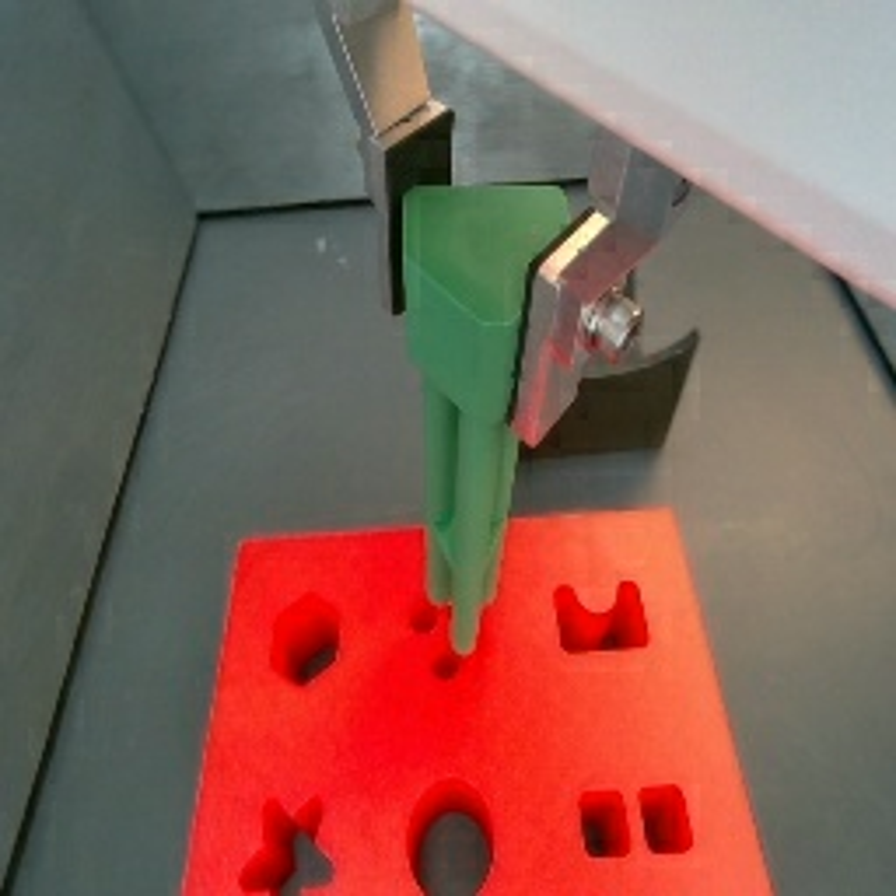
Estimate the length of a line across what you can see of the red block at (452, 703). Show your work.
True span ≈ 22.6 cm
Opposite edges: (215, 703), (719, 703)
Span in the image = 719 − 215 = 504 px
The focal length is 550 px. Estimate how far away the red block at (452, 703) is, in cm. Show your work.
Depth = focal length × true span / span in the image = 550 × 22.6 / 504 = 24.7 cm
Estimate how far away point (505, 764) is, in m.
0.232
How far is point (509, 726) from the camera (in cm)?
23.9
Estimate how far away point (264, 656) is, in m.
0.259
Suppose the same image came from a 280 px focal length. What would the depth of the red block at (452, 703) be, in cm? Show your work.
Depth = focal length × true span / span in the image = 280 × 22.6 / 504 = 12.6 cm
